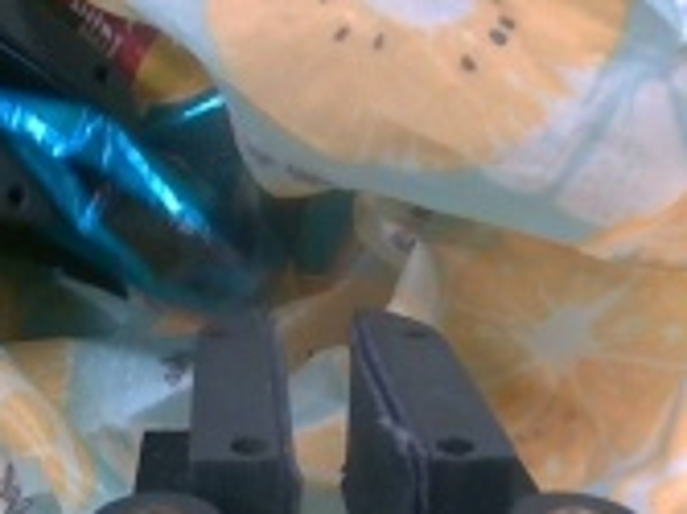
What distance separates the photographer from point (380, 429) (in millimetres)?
80

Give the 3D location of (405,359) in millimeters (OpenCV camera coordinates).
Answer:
(6, 10, 89)

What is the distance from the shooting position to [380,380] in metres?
0.086

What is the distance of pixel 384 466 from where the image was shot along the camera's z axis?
0.079 metres

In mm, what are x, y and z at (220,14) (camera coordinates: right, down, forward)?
(-18, -34, 128)

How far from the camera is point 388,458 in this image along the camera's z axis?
78mm

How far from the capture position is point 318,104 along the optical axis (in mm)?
127

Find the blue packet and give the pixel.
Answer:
(84, 174)

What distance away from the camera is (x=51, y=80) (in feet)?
0.515

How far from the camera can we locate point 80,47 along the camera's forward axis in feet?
0.518

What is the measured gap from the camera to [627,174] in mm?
100
